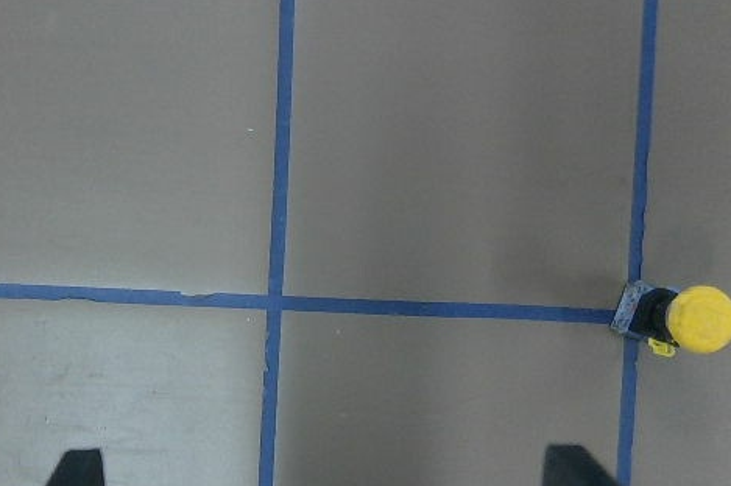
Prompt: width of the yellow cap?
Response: 1.5 in

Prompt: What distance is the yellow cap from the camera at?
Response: 16.0 in

